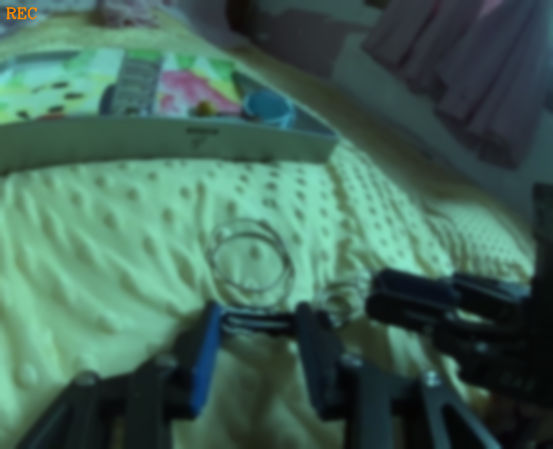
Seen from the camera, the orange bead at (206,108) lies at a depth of 20.8cm.
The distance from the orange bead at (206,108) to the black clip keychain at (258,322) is 17.7cm.
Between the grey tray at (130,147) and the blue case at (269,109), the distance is 15.9cm.
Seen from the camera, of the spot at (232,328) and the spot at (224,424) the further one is the spot at (232,328).
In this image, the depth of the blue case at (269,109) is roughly 25.9cm.
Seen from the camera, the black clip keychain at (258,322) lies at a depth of 11.0cm.
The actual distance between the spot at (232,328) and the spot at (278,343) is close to 2.2cm.
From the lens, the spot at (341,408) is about 6.1cm away.
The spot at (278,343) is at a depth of 11.2cm.
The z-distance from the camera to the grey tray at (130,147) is 14.1cm.
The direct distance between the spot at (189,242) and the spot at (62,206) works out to 6.6cm.
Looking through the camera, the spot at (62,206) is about 9.8cm away.
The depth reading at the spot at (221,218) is 14.8cm.
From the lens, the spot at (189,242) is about 12.7cm away.
